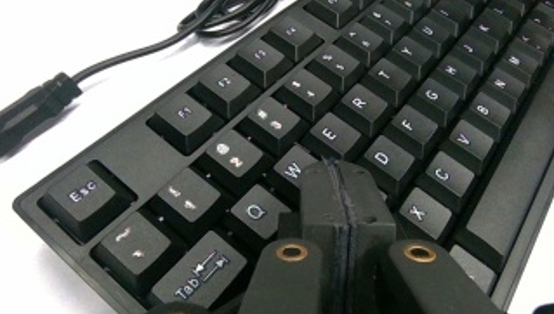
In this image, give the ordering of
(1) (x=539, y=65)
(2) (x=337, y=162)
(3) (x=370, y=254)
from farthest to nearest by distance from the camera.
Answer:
(1) (x=539, y=65), (2) (x=337, y=162), (3) (x=370, y=254)

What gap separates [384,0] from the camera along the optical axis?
171 mm

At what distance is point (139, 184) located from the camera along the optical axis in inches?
4.46

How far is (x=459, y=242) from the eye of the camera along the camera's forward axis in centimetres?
11.3

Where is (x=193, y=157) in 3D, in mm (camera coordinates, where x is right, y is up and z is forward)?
(-26, 0, 120)

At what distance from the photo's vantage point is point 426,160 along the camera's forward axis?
0.130m

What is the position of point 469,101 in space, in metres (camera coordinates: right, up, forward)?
(0.077, 0.022, 0.146)

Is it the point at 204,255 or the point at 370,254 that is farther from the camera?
the point at 204,255

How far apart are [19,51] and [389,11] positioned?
0.516ft

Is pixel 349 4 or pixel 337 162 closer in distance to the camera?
pixel 337 162

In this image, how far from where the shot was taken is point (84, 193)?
0.107 m

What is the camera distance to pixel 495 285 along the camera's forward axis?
0.108m

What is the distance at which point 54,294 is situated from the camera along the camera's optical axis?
11.2 cm

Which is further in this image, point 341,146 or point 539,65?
point 539,65

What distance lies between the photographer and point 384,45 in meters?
0.156

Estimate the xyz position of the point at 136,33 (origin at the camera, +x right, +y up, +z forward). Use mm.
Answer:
(-63, 55, 175)

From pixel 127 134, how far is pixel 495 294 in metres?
0.122

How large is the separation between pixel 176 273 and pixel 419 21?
143mm

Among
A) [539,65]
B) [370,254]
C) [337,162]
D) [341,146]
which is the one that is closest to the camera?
[370,254]

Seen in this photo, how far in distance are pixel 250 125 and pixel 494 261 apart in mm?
87

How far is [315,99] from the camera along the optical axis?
0.133 m

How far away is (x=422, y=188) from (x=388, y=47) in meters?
0.067

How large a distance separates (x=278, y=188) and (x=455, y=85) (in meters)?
0.086
